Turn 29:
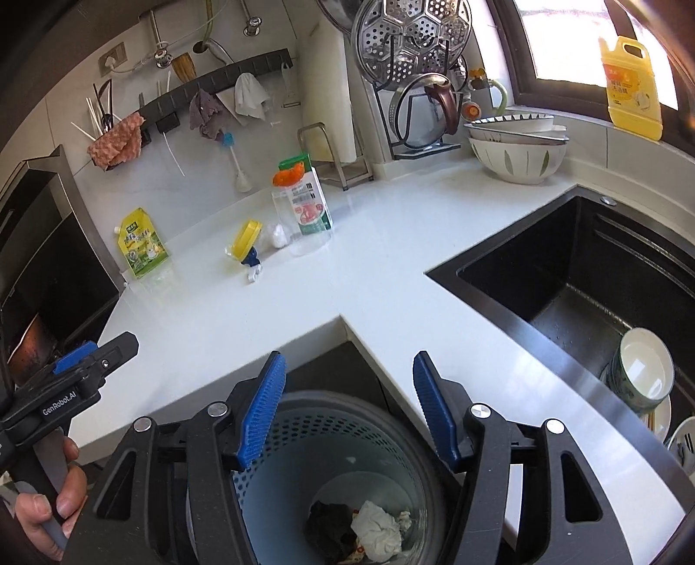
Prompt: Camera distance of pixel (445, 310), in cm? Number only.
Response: 22.2

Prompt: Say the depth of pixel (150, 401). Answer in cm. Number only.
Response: 22.4

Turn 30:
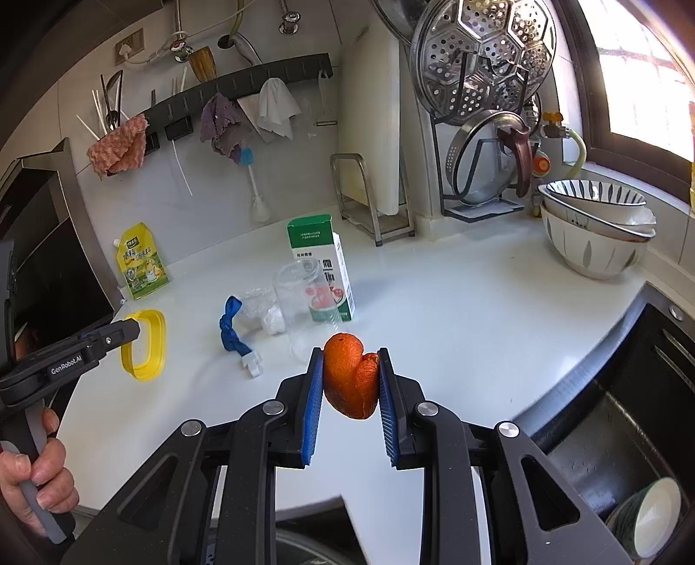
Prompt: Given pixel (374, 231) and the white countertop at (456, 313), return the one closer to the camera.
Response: white countertop at (456, 313)

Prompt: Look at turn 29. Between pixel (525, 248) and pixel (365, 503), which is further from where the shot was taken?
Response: pixel (365, 503)

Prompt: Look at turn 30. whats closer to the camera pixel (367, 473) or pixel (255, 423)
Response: pixel (255, 423)

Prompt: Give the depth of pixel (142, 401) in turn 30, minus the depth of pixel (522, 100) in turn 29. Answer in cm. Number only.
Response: -21.5

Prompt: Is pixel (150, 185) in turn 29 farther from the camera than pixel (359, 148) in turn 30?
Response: yes

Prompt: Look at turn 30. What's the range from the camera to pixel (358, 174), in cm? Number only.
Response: 46.5

